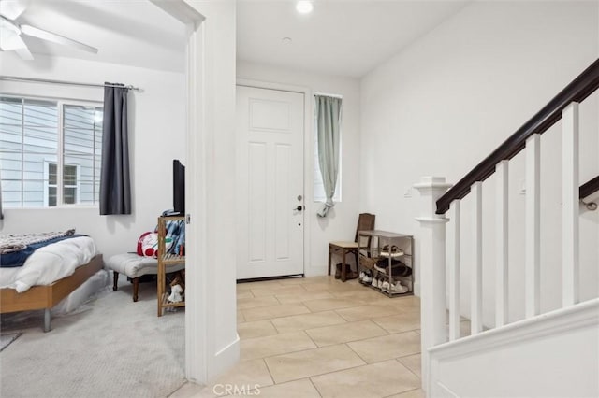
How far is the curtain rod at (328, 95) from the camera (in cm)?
399.5
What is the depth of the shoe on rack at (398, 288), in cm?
321.3
